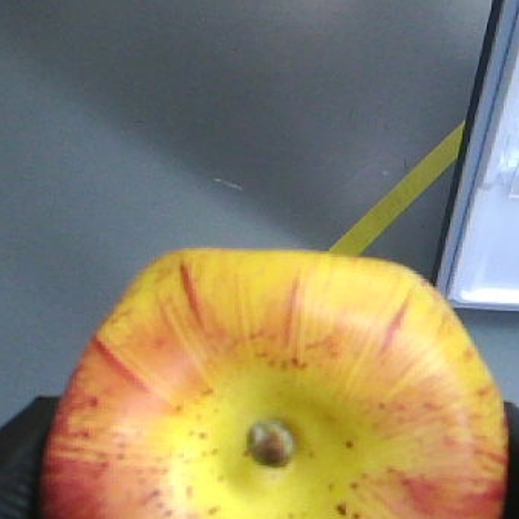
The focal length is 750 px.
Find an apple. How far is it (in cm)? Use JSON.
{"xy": [274, 466], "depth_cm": 10.2}
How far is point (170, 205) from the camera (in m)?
1.581
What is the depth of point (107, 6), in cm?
205.7
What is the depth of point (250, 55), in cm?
189.8
